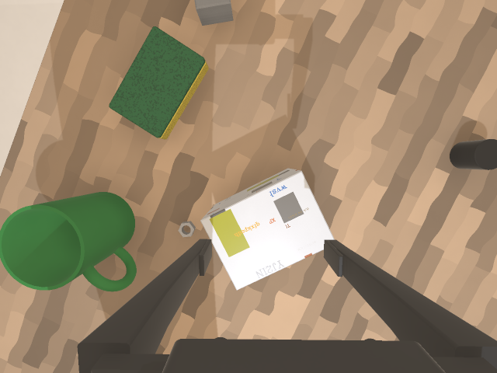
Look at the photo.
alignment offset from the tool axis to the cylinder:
Right 8.3 in, up 2.3 in.
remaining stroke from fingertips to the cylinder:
4.2 in.
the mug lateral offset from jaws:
Left 8.4 in.
